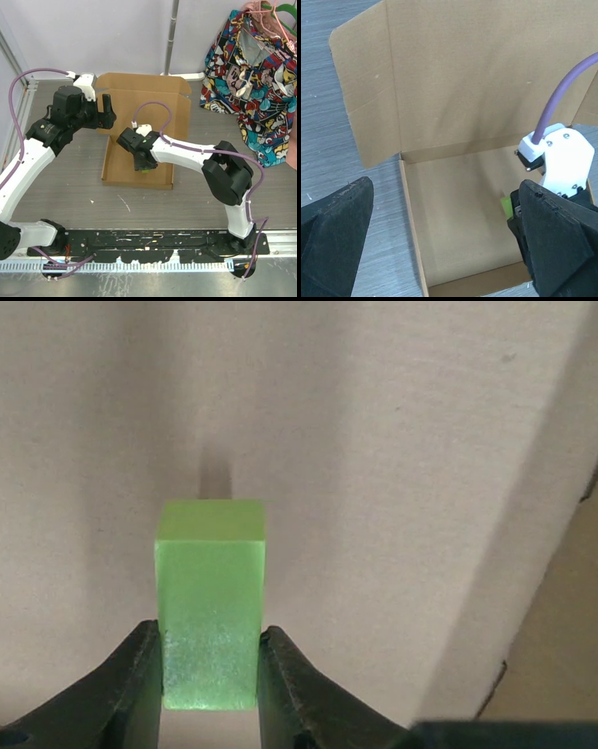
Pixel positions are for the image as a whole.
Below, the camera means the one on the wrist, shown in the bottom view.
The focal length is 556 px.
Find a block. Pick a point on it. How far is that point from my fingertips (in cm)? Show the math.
Where the fingertips would meet: at (208, 637), depth ≈ 14.9 cm
Block: at (209, 602), depth ≈ 13.1 cm
Ahead = object depth − fingertip depth = 13.1 − 14.9 = -1.8 cm
Right of the fingertips ≈ 0.1 cm
Down from the fingertips ≈ -1.0 cm
Total distance = √(ahead² + right² + down²) = √((-1.8)² + 0.1² + (-1.0)²) = 2.1 cm
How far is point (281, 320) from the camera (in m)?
0.144
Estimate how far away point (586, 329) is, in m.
0.146
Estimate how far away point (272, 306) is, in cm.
14.3
